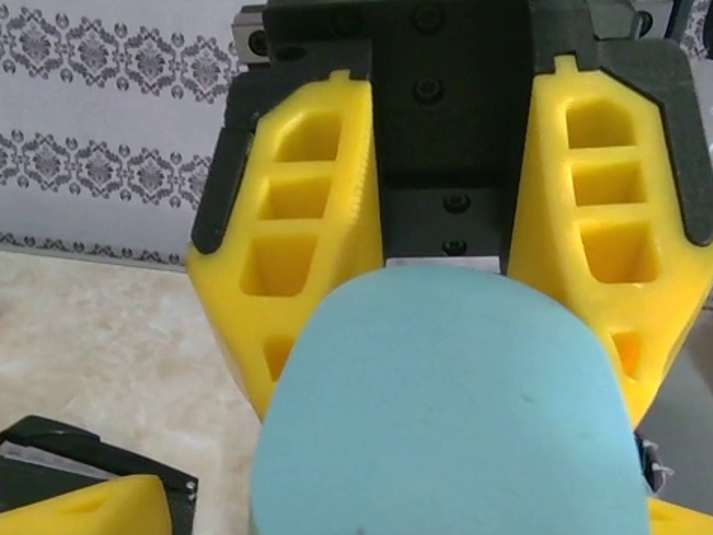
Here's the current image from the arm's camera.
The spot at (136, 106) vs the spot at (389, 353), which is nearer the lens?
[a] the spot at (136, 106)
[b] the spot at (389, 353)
b
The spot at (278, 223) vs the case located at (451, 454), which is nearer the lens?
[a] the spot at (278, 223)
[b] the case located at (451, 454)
b
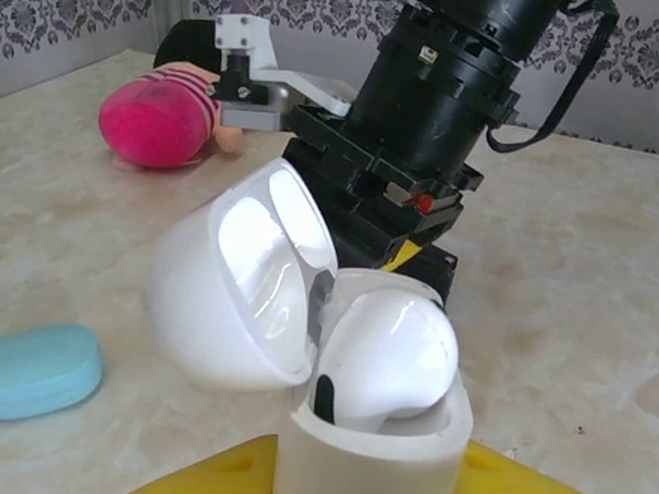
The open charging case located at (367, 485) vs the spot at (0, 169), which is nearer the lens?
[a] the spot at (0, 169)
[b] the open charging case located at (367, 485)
b
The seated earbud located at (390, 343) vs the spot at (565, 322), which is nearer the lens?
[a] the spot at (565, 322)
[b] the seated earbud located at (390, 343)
b
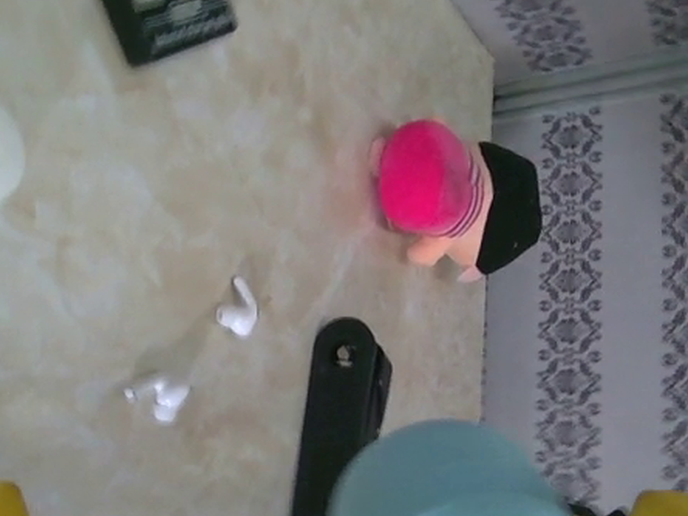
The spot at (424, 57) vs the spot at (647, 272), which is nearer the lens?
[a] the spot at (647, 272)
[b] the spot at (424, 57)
b
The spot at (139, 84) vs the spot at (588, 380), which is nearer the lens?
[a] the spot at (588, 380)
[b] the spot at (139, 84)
b
